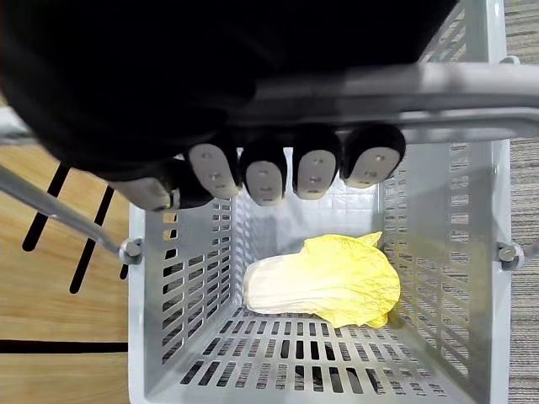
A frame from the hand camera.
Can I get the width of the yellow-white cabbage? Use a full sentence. Edge to edge, the yellow-white cabbage spans 9.6cm.
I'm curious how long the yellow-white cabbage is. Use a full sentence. The longest side of the yellow-white cabbage is approximately 18.3cm.
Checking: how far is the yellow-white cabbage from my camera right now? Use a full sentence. Measured from the camera, the yellow-white cabbage is 30.1cm away.
